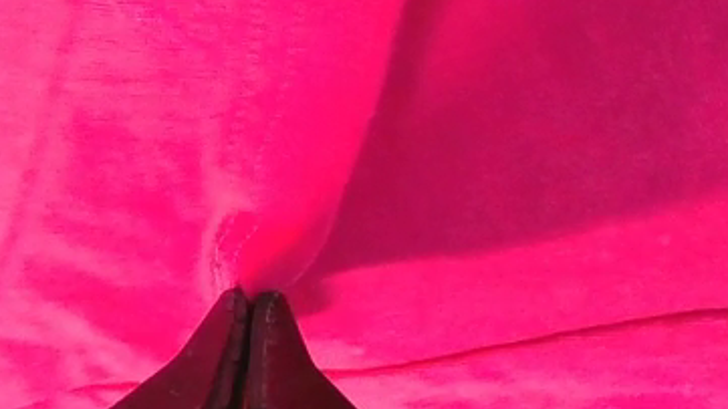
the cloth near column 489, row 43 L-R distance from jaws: right 4 cm
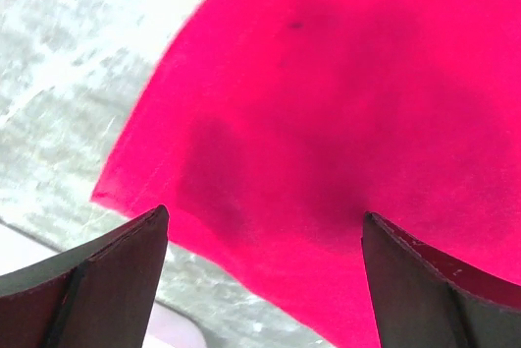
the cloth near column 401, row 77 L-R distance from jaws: right 4 cm
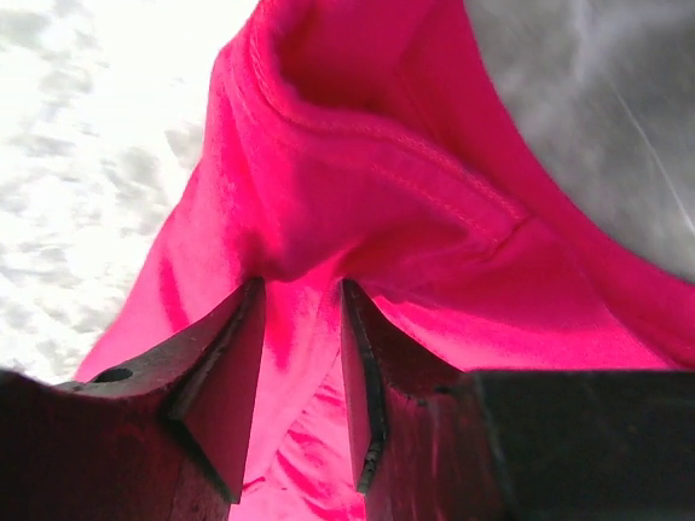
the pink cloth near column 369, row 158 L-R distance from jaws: right 2 cm
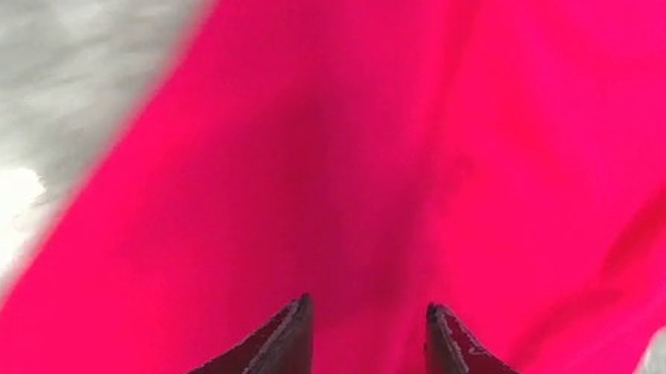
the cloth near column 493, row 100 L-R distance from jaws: right 4 cm
